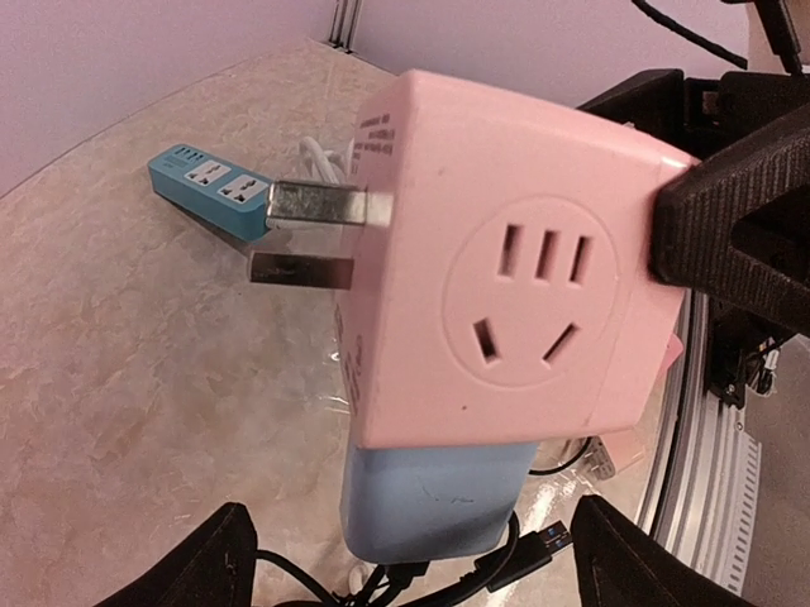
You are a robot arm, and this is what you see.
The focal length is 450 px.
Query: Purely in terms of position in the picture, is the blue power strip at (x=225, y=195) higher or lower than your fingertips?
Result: higher
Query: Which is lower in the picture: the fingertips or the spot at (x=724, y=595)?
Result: the spot at (x=724, y=595)
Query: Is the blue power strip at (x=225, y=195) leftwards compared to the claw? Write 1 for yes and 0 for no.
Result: 1
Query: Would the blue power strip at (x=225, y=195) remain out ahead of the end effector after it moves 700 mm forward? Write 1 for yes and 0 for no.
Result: 0
